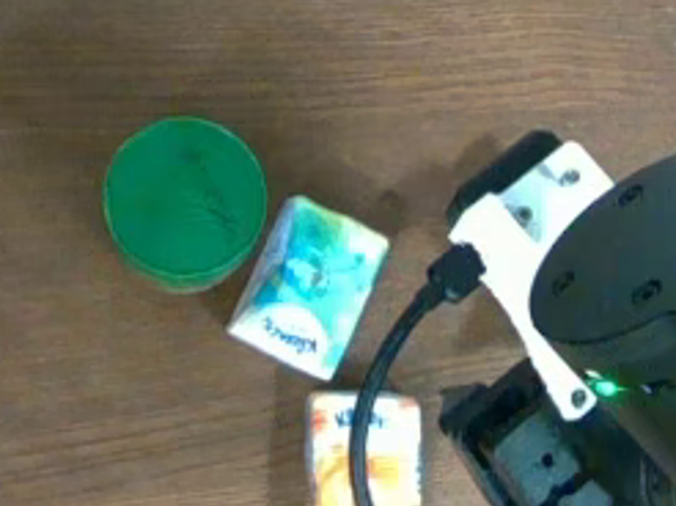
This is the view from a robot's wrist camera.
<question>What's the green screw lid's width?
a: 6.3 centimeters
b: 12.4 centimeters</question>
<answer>a</answer>
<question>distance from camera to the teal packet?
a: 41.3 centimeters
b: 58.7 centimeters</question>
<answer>a</answer>
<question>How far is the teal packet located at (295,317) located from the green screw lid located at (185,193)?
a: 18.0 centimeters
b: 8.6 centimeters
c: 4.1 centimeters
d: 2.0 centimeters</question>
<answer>b</answer>
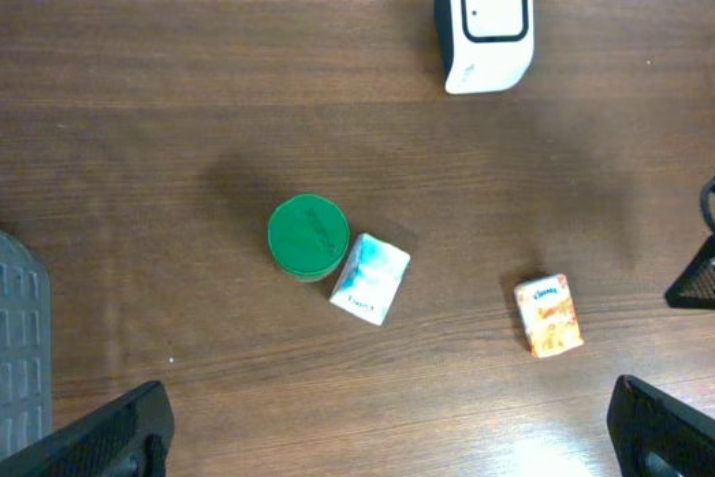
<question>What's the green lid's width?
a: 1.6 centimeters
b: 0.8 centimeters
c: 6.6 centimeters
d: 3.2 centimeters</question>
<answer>c</answer>
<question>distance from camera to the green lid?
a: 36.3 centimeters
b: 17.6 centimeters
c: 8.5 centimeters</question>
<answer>a</answer>
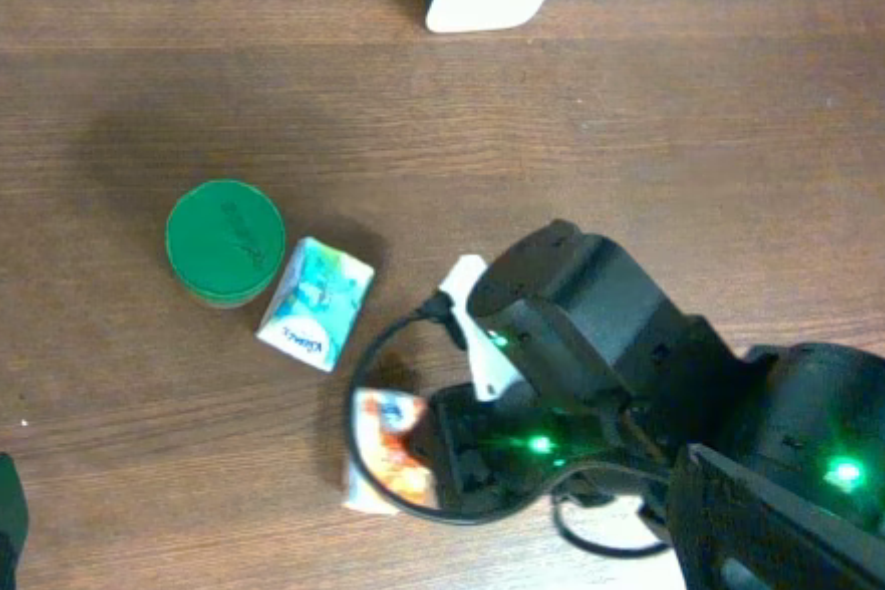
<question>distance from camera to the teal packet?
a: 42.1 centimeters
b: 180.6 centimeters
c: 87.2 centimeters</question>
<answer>a</answer>
